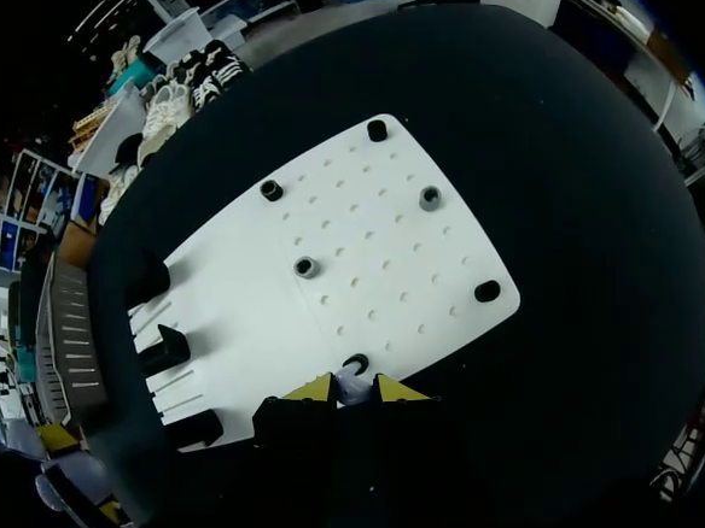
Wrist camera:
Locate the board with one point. x=362, y=268
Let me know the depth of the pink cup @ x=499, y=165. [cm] Pink cup not found.
